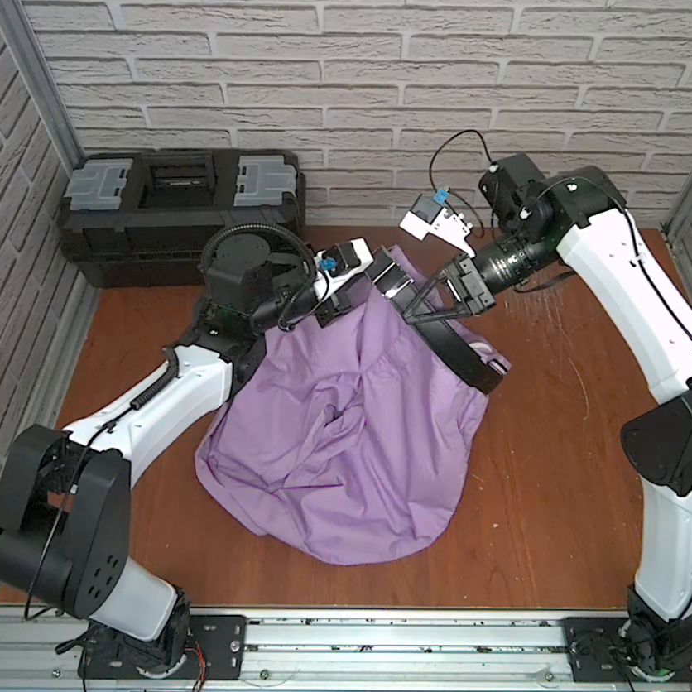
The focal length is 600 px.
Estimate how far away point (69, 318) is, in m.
1.138
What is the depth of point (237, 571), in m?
0.828
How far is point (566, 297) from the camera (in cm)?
112.1
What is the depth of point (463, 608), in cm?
79.6
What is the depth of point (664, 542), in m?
0.610
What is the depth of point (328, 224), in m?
1.227
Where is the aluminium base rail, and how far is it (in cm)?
(291, 673), 74.1 cm
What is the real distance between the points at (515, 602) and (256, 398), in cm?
46.2
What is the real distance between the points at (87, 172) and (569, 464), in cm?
94.5
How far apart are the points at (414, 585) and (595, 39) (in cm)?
87.7
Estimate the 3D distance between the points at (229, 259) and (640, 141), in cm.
85.5
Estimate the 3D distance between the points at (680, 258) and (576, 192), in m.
0.806
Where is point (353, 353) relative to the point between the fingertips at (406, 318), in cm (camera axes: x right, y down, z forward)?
-6.3, 5.7, 13.6
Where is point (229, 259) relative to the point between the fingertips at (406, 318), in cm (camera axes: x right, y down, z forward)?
-19.3, -6.7, -6.9
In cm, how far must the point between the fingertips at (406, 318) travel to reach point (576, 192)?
23.8
